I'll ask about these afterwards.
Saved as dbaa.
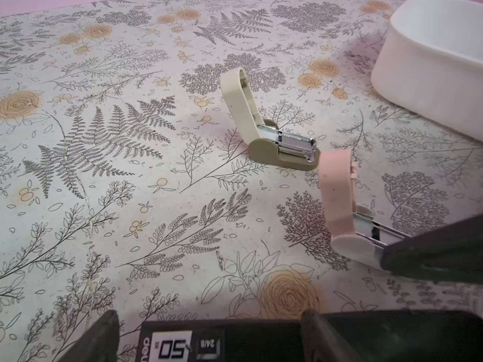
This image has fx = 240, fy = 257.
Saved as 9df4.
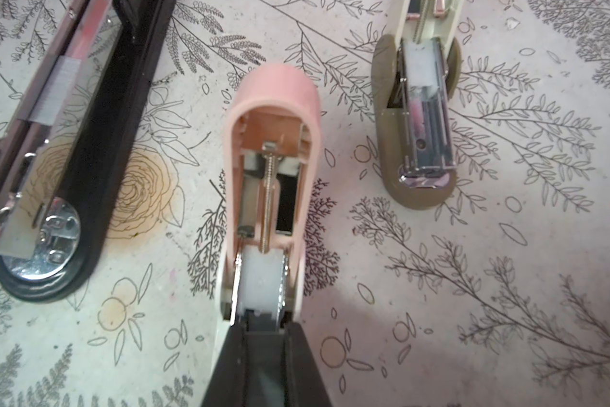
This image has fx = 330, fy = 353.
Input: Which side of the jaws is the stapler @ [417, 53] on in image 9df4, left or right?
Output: right
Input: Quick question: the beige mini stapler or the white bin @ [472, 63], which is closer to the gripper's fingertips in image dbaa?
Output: the beige mini stapler
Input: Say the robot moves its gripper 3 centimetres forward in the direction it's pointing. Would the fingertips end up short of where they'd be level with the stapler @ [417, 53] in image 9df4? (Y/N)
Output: Y
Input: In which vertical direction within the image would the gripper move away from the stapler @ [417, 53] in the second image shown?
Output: down
